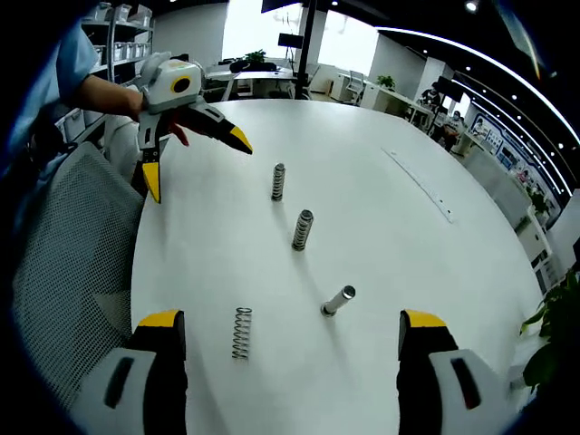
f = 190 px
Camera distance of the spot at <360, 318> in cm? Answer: 18.3
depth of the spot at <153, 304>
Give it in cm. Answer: 15.5
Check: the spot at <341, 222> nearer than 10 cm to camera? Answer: No.
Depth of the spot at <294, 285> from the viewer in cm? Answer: 20.0
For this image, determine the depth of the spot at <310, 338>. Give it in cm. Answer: 16.5
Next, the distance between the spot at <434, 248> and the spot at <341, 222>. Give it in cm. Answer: 18.0
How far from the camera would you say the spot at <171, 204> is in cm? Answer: 24.8
